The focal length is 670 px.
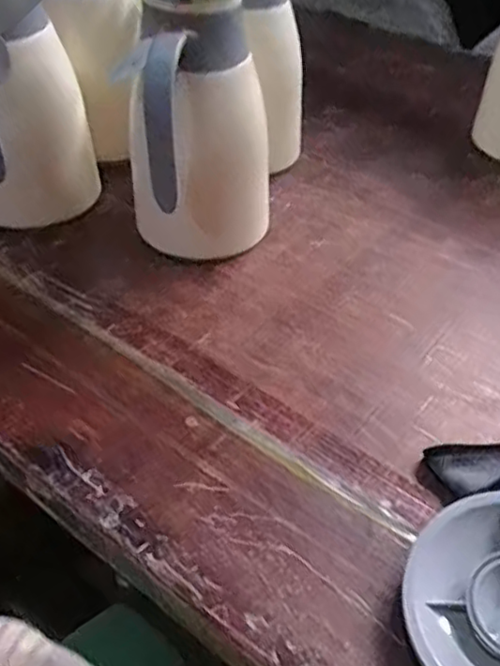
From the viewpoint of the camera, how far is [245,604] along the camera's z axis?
0.43 m

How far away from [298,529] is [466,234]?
0.39 metres

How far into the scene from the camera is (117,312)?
24.03 inches

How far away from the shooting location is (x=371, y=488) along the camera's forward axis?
19.17 inches

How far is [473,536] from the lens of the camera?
0.42 metres

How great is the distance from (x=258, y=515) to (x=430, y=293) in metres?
0.29

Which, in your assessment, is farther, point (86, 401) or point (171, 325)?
point (171, 325)

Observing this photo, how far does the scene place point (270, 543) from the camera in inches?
17.92

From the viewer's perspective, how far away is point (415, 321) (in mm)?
614

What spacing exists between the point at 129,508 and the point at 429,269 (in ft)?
1.21

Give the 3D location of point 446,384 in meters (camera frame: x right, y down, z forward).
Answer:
(0.164, 0.043, 0.555)

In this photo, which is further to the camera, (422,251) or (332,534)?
(422,251)

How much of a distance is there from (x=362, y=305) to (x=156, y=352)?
0.20 metres

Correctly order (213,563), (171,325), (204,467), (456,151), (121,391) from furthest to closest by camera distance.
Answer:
1. (456,151)
2. (171,325)
3. (121,391)
4. (204,467)
5. (213,563)

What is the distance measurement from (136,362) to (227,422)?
0.10 metres

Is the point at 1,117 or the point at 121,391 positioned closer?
the point at 121,391

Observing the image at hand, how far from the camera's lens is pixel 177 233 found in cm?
64.3

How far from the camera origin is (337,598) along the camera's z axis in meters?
0.43

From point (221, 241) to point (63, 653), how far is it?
0.46 meters

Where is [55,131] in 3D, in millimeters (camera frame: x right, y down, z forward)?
(-228, -236, 789)

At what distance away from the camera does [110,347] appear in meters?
0.58

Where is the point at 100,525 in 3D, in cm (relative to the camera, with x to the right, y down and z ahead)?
(-10.1, 13.0, 46.2)

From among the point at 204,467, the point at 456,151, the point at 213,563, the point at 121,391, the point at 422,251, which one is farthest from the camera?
the point at 456,151
